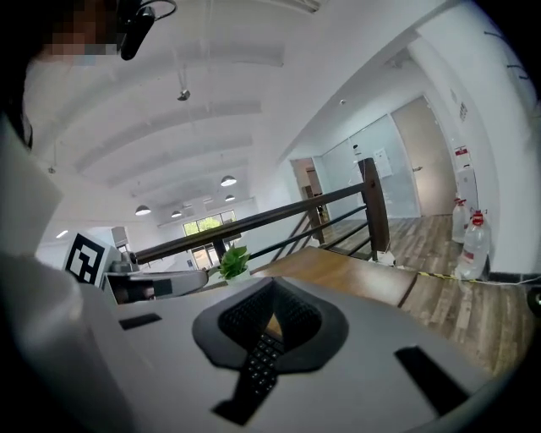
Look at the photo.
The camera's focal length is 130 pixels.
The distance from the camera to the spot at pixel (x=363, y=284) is 0.26 m.
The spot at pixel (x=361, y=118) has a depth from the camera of 2.16 m.
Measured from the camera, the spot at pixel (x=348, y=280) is 0.30 m away.
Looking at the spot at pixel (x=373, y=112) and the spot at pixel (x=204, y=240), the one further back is the spot at pixel (x=373, y=112).
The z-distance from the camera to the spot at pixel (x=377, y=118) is 1.91 m.
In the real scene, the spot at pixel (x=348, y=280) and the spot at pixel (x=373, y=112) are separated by 3.41 m, point to point.
